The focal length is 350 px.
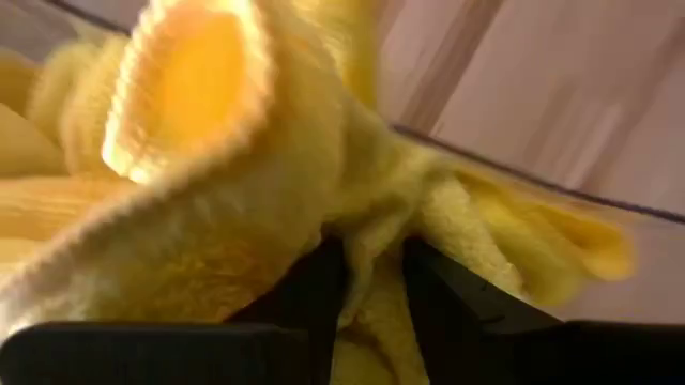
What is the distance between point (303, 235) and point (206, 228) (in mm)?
25

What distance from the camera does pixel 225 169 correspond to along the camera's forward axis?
7.7cm

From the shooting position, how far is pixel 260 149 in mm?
78

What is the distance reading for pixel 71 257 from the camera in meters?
0.07

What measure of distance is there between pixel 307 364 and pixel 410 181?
63 millimetres

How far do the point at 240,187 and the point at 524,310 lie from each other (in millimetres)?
63

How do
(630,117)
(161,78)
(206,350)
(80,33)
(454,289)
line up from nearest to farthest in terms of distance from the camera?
(206,350)
(454,289)
(161,78)
(80,33)
(630,117)

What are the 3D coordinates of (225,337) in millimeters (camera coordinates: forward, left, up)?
(35, 12, -14)

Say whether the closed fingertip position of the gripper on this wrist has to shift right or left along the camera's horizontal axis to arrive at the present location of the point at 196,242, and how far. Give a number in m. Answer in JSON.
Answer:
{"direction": "left", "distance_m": 0.045}

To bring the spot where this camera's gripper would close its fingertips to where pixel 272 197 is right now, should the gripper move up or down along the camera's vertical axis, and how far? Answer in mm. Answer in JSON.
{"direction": "up", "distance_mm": 19}

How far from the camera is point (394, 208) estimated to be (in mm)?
102

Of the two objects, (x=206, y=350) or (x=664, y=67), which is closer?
(x=206, y=350)

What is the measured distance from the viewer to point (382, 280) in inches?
4.22

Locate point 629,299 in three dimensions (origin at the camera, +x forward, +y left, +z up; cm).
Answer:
(19.7, -16.4, -6.0)

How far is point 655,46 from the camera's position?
18.0cm

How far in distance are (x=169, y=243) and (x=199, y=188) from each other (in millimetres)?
15

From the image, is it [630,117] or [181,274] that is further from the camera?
[630,117]

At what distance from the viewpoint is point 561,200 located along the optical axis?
188 mm

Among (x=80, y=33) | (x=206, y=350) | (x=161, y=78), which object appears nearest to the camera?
(x=206, y=350)

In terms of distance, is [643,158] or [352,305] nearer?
[352,305]

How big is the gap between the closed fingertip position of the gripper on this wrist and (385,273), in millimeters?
6

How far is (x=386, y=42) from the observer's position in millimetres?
172

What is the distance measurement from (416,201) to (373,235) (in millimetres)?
17

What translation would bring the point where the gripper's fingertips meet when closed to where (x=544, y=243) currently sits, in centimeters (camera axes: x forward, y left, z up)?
(1.2, -6.0, 0.2)

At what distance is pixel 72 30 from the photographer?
16.2 cm

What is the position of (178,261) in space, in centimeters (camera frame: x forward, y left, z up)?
(8.1, 3.9, -1.5)

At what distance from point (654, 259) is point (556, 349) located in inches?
8.49
